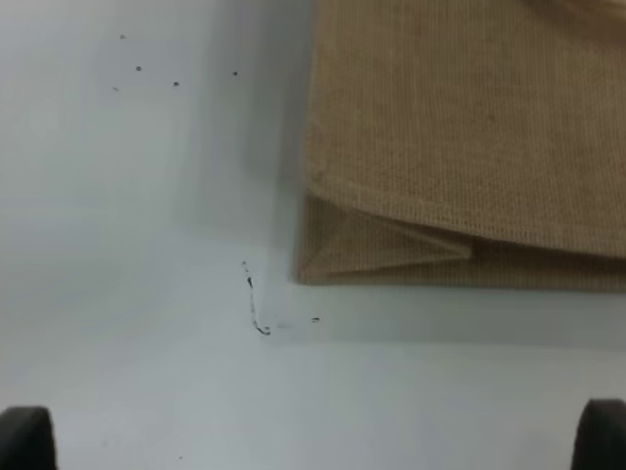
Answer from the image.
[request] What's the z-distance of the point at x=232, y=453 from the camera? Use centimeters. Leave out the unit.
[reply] 27.2
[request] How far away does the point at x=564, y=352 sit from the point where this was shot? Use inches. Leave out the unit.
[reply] 11.9
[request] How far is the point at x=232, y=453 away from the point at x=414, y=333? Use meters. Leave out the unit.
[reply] 0.074
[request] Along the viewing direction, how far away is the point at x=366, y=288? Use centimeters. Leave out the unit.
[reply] 30.8
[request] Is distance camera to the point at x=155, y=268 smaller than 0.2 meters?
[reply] no
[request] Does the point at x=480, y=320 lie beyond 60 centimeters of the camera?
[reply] no
